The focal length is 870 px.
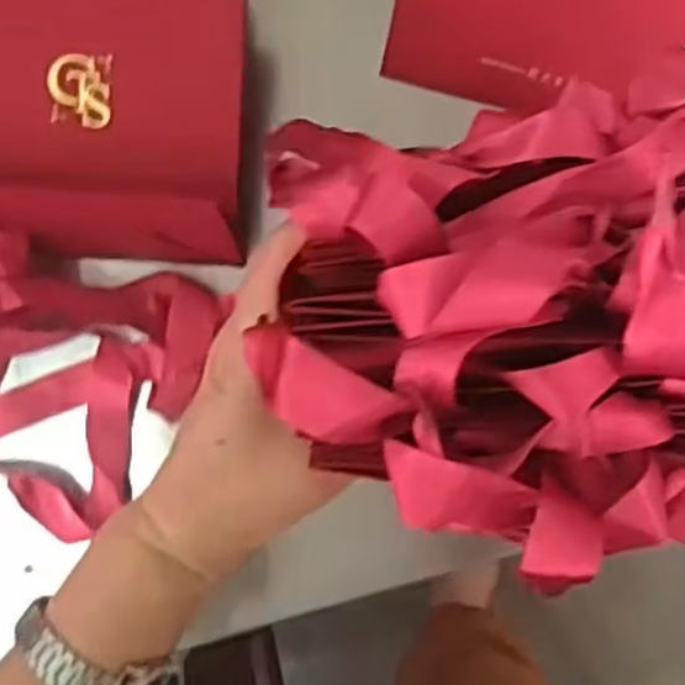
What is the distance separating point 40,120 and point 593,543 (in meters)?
0.295

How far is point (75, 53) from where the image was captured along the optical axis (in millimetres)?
387

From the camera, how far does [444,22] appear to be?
0.399 metres

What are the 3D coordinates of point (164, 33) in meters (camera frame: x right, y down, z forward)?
(-0.079, -0.139, 0.383)

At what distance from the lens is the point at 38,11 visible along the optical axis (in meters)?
0.381

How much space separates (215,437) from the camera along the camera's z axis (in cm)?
33.1

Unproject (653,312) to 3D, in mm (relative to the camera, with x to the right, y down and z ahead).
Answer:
(87, -8, 233)

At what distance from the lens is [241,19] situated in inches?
14.90

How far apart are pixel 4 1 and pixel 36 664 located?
26.2 cm

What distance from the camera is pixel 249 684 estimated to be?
101.7 centimetres

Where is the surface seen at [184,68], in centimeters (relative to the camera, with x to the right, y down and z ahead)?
(-7.0, -12.4, 38.6)

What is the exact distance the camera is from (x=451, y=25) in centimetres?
39.9

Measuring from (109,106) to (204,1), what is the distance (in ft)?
0.209

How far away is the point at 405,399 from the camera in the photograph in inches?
9.73

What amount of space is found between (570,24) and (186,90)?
18.1 cm

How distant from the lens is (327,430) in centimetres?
25.1
